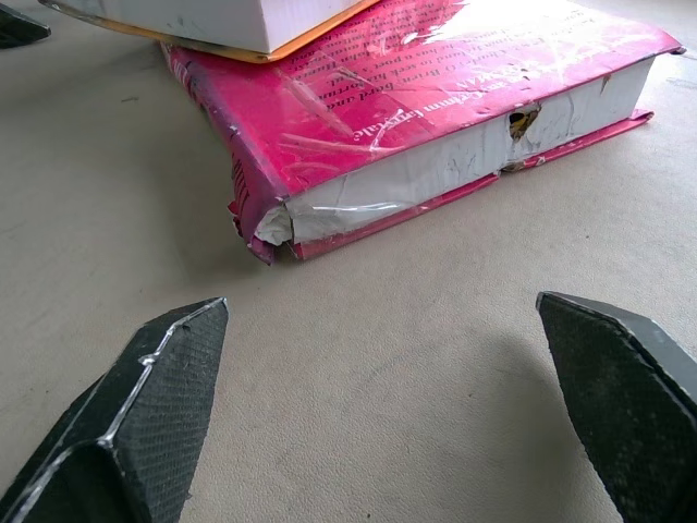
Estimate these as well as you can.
The straight-line distance between the pink book at (436, 131) and the point at (212, 422) is 0.097 m.
distance from the point at (692, 184) to the point at (674, 300) is roughly 0.053 m
Relative to the camera, the pink book at (436, 131) sits at a depth of 0.123 m.
A string stretched from the point at (249, 154) to the point at (407, 374) would measure 0.074 m.
By my estimate, the point at (214, 67) is 0.167 m from the camera.
The picture puts the point at (692, 184) at a depth of 0.139 m.
Measured from the camera, the closer of the point at (34, 222) and the point at (407, 374) is the point at (407, 374).
Looking through the camera, the point at (674, 300) is about 0.111 m away.
